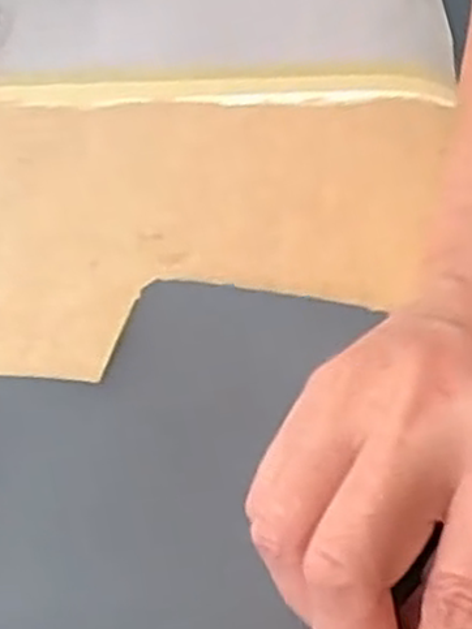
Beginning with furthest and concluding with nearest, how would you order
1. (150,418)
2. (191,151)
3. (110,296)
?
(191,151)
(110,296)
(150,418)

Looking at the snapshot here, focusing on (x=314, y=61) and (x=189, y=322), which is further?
(x=314, y=61)

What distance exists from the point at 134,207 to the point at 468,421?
0.568ft

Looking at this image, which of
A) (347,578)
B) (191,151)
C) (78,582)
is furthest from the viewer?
(191,151)

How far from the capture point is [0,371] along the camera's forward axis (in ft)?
0.999

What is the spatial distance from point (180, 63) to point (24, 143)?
7.3 centimetres

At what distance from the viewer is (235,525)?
0.272m

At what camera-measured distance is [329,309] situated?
0.311 meters

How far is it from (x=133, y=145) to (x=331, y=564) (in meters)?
0.208

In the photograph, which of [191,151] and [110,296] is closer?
[110,296]

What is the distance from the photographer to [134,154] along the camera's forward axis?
1.203 feet

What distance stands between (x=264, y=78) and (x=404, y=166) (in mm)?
69

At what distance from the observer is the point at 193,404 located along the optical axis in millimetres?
295

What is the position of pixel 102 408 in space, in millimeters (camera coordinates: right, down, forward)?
(-42, 30, 296)

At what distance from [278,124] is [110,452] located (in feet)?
0.504

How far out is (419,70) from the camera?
1.299 feet

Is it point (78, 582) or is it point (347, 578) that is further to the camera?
point (78, 582)

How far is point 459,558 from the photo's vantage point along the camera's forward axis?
21.2 centimetres

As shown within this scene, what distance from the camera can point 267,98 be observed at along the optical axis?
15.18 inches

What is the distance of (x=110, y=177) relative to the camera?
0.360m

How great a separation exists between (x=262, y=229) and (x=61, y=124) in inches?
3.58

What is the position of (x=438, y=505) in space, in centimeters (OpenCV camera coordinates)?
(4.8, 4.5, 22.1)

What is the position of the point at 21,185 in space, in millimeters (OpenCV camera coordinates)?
(-77, -45, 356)
